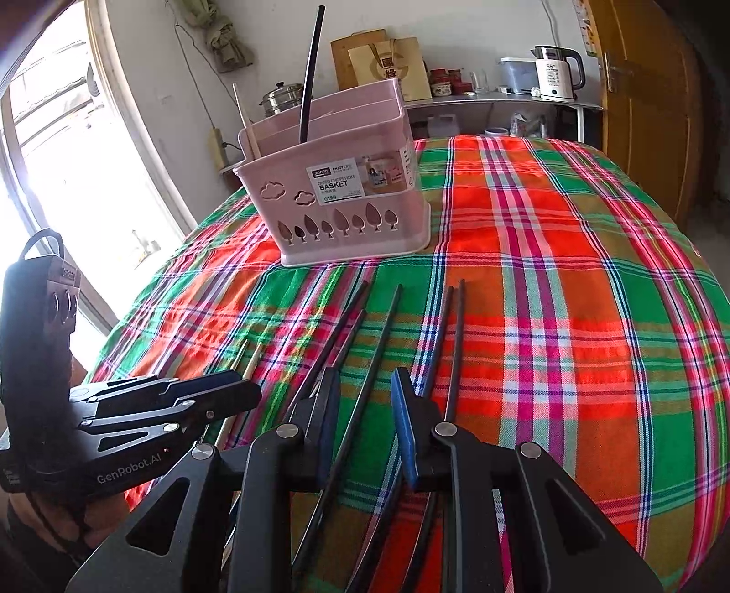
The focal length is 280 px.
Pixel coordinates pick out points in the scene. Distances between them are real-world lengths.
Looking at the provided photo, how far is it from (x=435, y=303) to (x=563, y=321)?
85mm

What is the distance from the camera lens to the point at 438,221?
0.806 feet

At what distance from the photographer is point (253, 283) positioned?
255mm

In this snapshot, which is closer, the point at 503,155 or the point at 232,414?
the point at 232,414

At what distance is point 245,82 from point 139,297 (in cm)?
162.4

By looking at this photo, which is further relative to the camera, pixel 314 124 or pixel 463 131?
pixel 463 131

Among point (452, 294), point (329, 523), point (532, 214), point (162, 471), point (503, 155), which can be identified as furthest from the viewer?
point (503, 155)

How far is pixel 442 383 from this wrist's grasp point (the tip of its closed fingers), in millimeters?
43

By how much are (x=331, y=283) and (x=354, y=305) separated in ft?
0.112

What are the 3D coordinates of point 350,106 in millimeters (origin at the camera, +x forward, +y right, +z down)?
(219, -12, -192)

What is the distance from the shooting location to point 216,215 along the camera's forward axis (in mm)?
478

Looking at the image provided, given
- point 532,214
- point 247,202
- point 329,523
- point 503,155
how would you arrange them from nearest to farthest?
point 329,523 → point 532,214 → point 503,155 → point 247,202

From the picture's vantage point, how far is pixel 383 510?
0.103 m

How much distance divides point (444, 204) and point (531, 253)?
4.50 inches

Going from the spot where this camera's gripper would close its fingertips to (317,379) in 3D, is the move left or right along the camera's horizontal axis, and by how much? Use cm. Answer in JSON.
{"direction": "left", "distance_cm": 2.9}

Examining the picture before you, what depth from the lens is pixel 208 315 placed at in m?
0.248

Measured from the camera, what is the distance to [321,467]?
0.069 meters

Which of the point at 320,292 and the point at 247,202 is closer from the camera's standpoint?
the point at 320,292

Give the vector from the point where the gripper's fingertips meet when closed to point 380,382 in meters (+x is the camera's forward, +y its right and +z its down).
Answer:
(0.024, 0.009, 0.006)

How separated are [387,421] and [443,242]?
5.91 inches

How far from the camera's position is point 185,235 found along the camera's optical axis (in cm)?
121.3

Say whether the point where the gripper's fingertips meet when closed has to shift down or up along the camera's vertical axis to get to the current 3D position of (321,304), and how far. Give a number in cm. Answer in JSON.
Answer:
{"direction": "up", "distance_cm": 3.8}

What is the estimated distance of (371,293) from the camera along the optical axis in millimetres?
204

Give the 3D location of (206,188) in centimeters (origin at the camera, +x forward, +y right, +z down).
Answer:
(120.3, -81.0, -61.2)

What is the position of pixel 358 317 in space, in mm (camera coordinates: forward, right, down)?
(188, -3, 8)

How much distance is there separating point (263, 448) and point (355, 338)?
0.117 meters

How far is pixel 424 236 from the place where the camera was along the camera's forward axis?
0.228 meters
